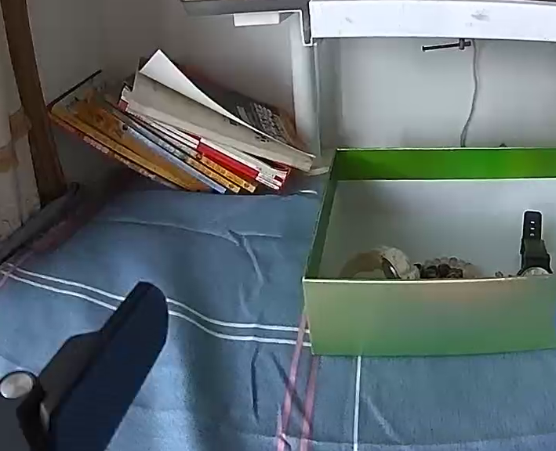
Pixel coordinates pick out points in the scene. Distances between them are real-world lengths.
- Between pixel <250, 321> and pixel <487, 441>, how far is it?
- A straight line from pixel <487, 441> to pixel <250, 321> would be 19.9 cm long.
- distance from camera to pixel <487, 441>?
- By my estimate, pixel <487, 441> is 25.4 cm from the camera.
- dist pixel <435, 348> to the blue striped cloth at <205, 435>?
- A string stretched from pixel <435, 348> to the blue striped cloth at <205, 435> would measure 16.5 cm.
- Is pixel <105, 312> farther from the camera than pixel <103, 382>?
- yes
